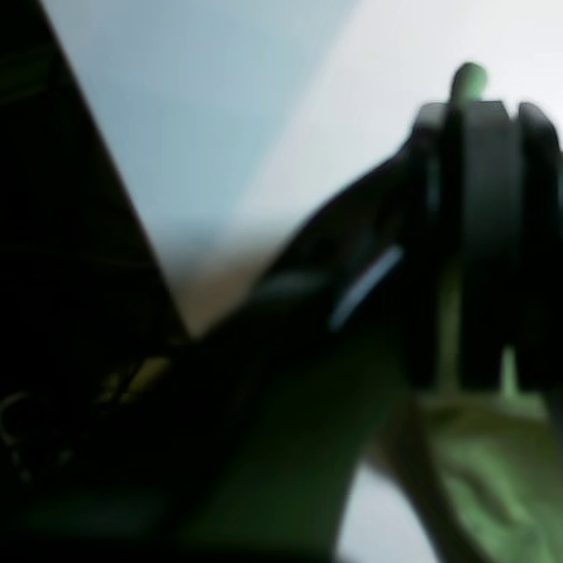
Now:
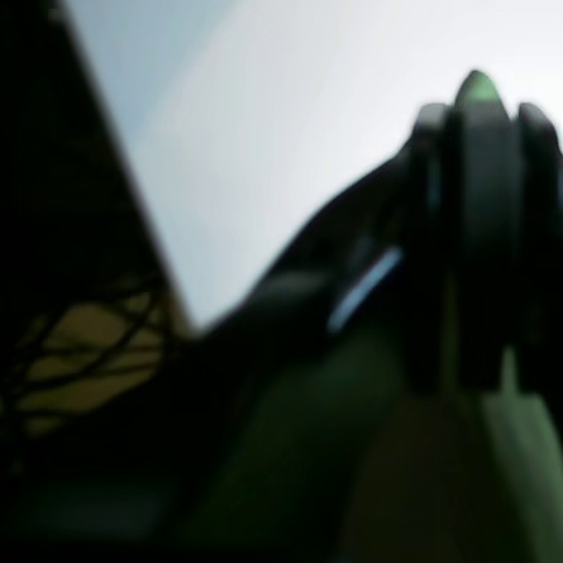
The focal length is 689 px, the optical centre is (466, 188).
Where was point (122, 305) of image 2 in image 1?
hidden
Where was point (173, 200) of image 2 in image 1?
hidden
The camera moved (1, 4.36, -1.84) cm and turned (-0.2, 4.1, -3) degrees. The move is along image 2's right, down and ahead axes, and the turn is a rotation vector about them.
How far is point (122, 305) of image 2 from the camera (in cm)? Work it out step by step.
In image 1: hidden, so can't triangulate
Depth ≈ 81.8 cm
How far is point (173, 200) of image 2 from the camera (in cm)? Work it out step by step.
In image 1: hidden, so can't triangulate
Depth ≈ 21.4 cm
